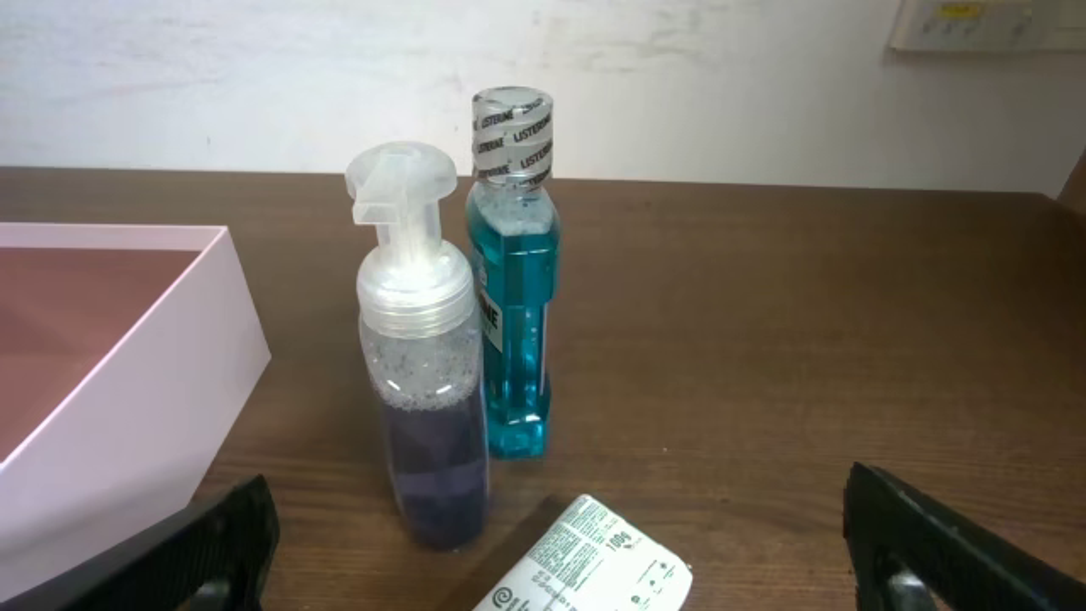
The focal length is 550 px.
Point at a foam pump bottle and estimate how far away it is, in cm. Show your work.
Pixel: (416, 296)
Edges: (363, 351), (480, 340)
Apparent size = √((480 − 363)² + (351 − 340)²) = 118 px
Real size ≈ 4.1 cm
Distance from the camera = focal length × real size ÷ apparent size = 550 × 4.1 ÷ 118 = 19.1 cm
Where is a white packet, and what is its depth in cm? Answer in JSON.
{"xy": [594, 567], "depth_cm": 20.7}
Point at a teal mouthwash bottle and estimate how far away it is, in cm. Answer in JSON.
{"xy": [511, 206], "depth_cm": 21.4}
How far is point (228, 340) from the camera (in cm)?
29.7
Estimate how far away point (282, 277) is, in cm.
42.4
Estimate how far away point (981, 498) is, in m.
0.274
